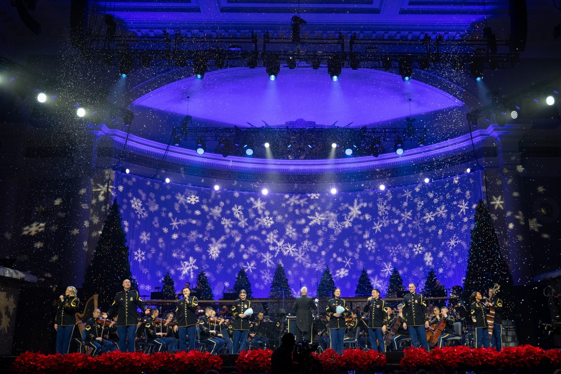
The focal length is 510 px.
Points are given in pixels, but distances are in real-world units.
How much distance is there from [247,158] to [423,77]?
29.1 feet

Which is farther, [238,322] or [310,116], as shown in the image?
[310,116]

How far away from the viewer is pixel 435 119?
20.8m

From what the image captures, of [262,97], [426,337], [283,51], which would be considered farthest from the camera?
[262,97]

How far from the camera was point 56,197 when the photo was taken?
1675cm

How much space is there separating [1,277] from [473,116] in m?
15.0

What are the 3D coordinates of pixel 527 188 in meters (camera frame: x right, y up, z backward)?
(8.26, -0.06, -17.09)

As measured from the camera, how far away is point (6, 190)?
638 inches

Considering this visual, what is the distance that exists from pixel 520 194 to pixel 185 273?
504 inches

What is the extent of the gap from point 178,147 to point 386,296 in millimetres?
10311

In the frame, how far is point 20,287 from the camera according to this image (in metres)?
14.7

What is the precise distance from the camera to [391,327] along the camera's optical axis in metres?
14.1

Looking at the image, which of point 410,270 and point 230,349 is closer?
point 230,349

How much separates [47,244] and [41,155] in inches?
117

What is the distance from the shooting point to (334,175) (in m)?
22.9

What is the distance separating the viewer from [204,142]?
63.9 feet

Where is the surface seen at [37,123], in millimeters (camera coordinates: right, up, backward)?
(-8020, 2096, -16859)

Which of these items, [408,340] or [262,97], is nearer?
[408,340]

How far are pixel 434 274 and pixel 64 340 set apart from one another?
13073mm

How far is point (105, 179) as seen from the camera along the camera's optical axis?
1719 cm

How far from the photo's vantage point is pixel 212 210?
21.9 metres

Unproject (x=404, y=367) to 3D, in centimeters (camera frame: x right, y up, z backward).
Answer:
(250, -366, -1033)

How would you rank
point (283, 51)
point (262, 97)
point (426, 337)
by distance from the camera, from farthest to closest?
1. point (262, 97)
2. point (283, 51)
3. point (426, 337)
